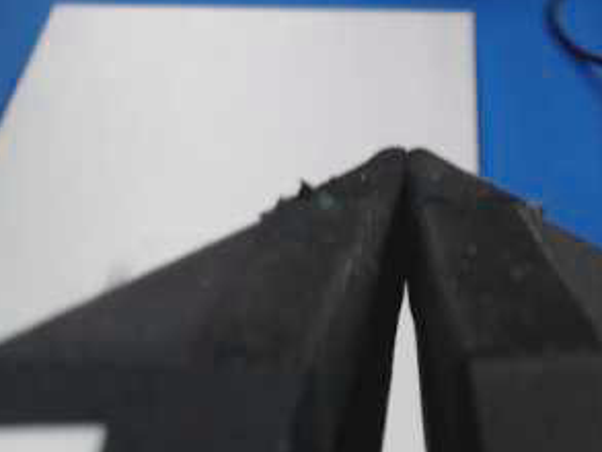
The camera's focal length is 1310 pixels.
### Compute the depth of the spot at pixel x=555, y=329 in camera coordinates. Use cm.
8.7 centimeters

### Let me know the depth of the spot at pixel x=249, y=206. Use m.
0.540 meters

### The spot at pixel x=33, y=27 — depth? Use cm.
66.8 centimeters

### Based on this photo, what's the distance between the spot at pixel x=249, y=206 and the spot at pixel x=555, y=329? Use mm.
455 millimeters

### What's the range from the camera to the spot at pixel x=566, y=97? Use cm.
60.8 centimeters

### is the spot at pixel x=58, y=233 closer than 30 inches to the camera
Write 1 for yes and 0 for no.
1

